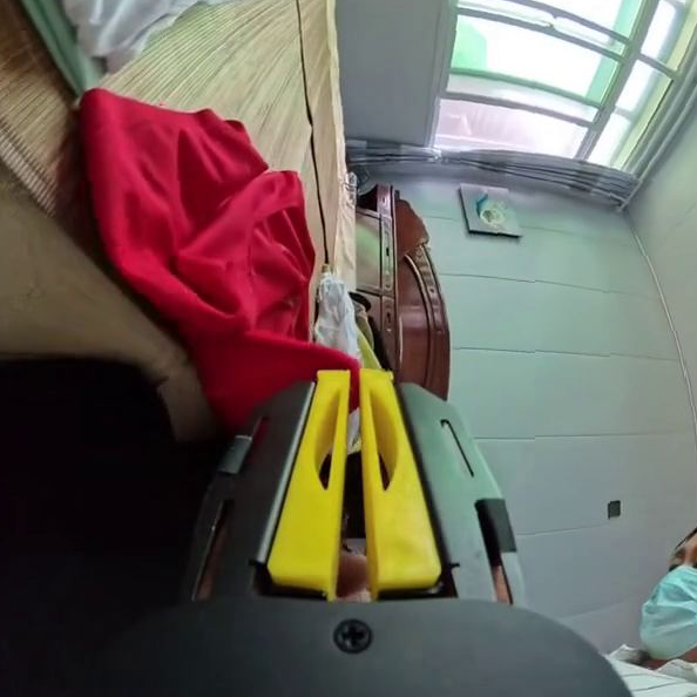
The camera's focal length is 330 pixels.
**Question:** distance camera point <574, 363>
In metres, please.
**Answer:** Approximately 1.905 metres.

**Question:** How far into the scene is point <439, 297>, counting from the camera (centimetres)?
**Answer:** 207.9 centimetres from the camera.

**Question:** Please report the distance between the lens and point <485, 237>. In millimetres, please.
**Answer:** I'd estimate 2317 millimetres.

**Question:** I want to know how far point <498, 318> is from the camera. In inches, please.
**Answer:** Point <498, 318> sits about 80.8 inches away.

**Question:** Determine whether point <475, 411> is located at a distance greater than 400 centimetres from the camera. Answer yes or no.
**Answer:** no

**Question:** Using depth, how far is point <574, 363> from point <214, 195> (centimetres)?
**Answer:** Roughly 232.9 centimetres in a straight line.

